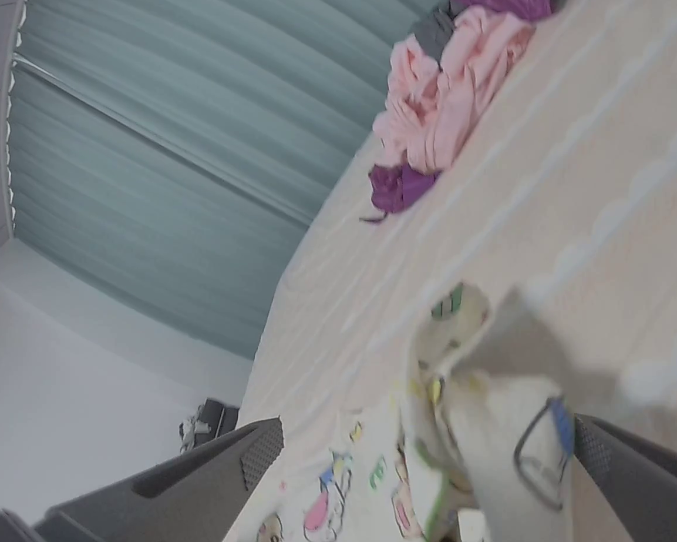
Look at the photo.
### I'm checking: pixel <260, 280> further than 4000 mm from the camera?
No

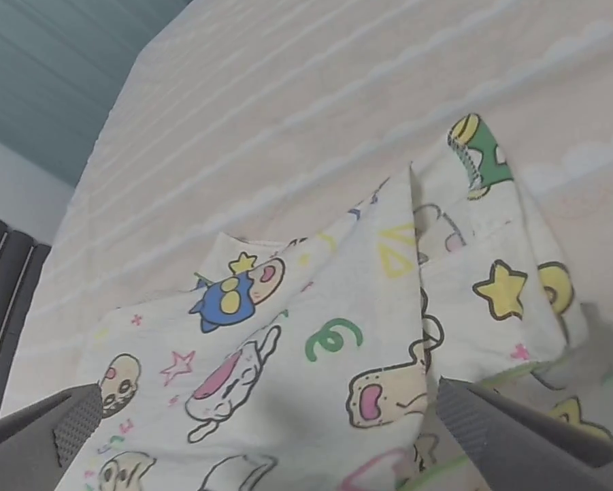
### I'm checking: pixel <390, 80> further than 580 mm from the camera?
No

